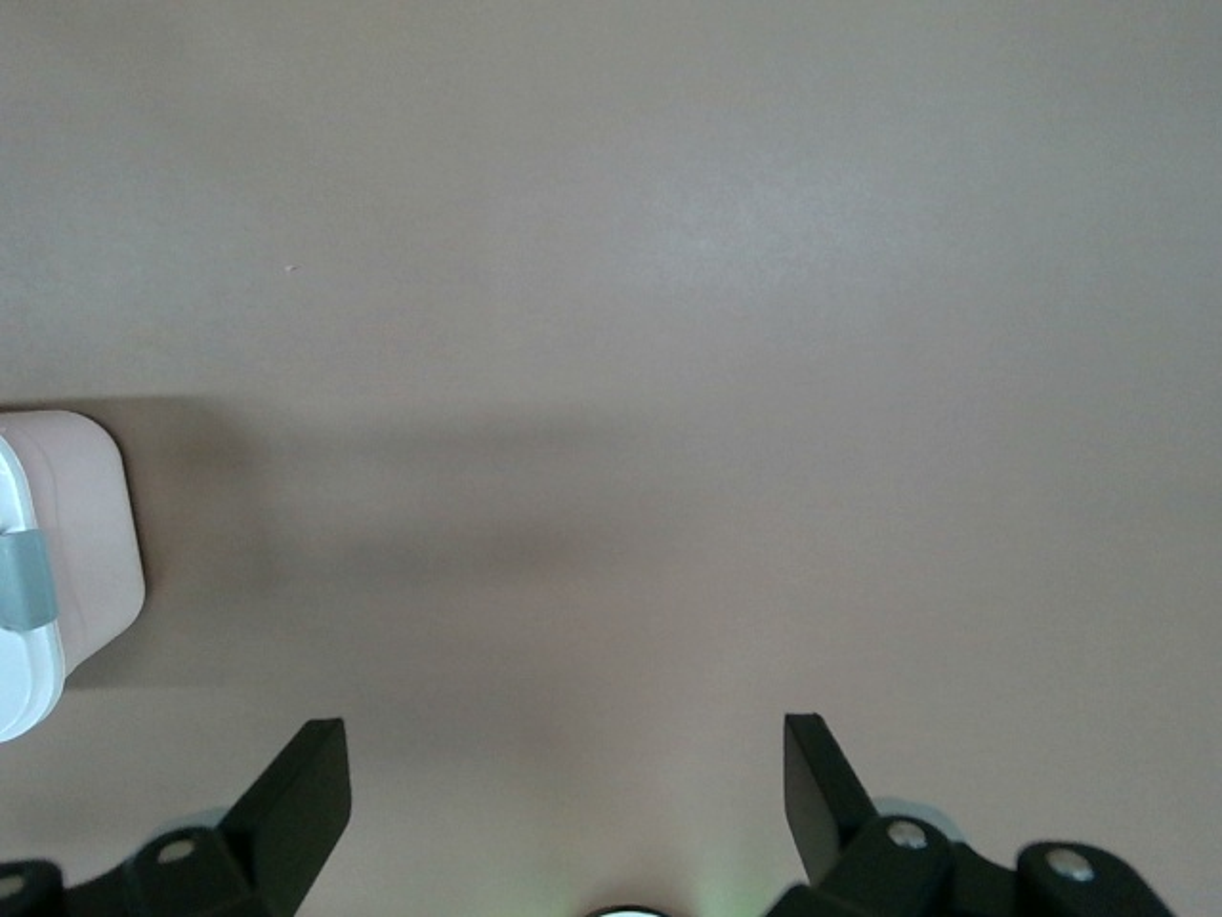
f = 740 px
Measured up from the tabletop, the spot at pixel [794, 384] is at zero inches.
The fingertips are seventeen inches off the tabletop.
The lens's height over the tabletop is twenty-three inches.
